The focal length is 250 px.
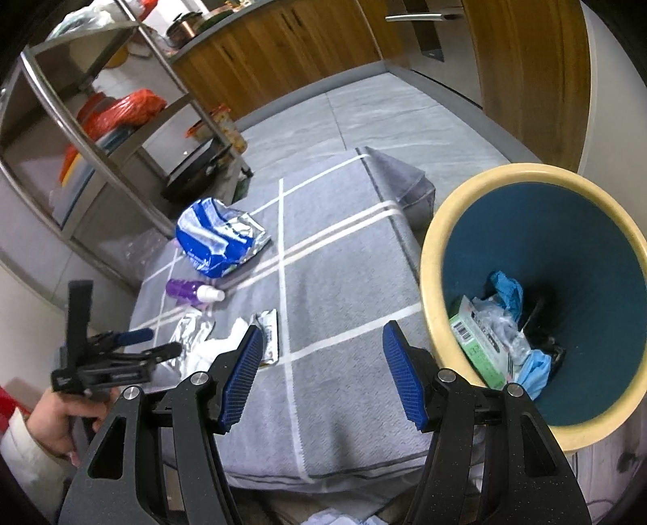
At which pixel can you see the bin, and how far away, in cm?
[445,226], 18.5 cm

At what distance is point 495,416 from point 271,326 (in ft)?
0.705

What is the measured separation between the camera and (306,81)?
4.110 ft

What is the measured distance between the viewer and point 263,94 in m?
1.291

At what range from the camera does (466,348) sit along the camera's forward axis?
0.711ft

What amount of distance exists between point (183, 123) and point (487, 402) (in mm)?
1578

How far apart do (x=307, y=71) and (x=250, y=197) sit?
53.09 inches

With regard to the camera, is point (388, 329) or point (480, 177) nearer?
point (388, 329)

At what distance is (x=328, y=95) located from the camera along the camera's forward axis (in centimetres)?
126.5

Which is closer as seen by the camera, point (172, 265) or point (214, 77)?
point (172, 265)

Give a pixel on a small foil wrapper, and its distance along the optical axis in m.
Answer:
(269, 335), 0.236 m

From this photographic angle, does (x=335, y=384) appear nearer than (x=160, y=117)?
Yes

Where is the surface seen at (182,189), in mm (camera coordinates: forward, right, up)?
(801, -537, 296)

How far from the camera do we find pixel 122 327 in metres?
0.576

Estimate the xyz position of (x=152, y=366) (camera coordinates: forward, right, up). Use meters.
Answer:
(0.184, -0.165, -0.096)

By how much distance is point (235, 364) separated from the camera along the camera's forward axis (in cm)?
8.5

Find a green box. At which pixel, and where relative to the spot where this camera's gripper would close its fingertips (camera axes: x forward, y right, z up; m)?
(477, 343), offset (0.083, 0.158, -0.043)

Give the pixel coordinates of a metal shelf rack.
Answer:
[92, 150]

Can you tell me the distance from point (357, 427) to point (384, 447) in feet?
0.086

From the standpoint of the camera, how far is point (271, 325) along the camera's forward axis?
242mm

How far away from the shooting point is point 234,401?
0.074 metres
